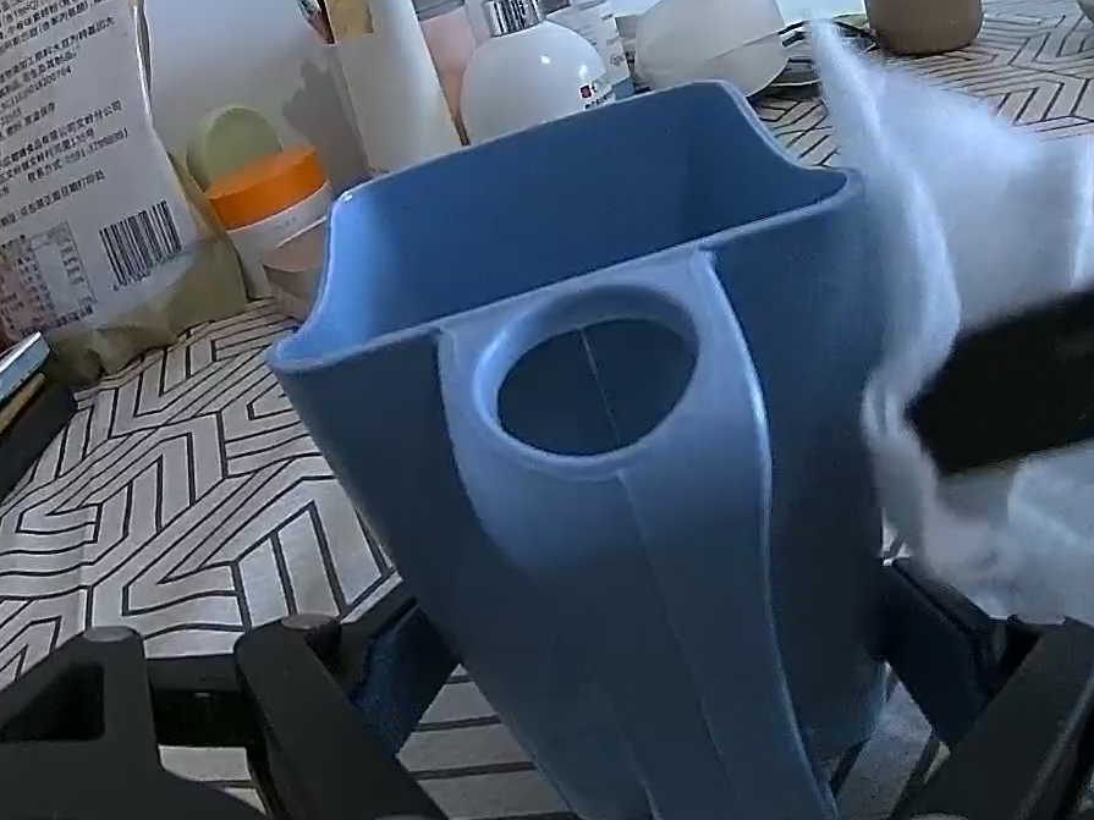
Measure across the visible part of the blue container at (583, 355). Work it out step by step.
Actual span ≈ 6.0 cm
Opposite edges: (326, 456), (866, 452)
Span in pixels = √((866 - 326)² + (456 - 452)²) = 540 px
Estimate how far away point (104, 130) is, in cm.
32.1
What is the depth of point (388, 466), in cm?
8.9
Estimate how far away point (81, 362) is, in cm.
34.7
